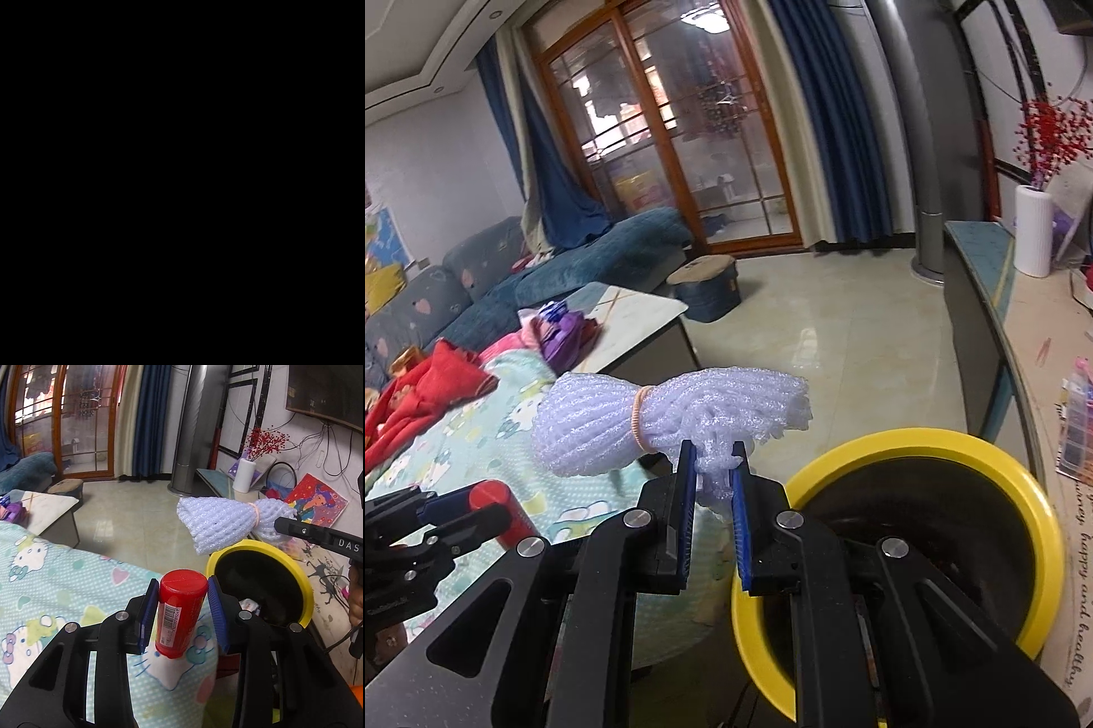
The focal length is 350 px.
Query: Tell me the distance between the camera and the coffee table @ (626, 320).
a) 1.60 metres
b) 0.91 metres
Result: b
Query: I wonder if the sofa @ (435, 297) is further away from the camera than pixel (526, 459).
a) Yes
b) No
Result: a
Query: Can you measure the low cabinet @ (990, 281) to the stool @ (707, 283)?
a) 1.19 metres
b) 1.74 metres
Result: a
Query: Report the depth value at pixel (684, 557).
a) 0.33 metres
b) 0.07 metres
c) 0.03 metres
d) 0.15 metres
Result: b
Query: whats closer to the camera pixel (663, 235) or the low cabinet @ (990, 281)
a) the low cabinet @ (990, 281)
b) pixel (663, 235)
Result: a
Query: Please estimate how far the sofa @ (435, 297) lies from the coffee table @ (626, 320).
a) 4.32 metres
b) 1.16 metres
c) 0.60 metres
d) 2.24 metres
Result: d
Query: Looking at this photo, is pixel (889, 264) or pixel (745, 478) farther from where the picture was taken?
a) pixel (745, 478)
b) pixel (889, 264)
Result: b
